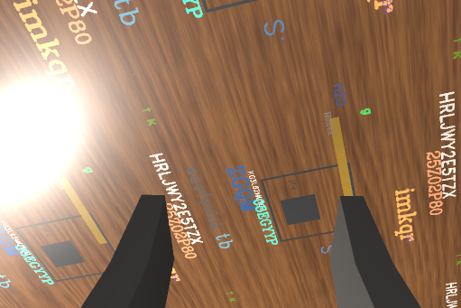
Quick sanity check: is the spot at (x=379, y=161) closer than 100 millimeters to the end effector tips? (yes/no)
No
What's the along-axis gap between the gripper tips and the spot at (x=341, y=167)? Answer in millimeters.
156
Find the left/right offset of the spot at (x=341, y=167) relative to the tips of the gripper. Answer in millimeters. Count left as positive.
-61
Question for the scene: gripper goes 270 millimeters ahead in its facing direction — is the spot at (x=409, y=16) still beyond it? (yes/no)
No
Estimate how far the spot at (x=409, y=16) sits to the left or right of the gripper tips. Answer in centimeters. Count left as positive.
-8.8
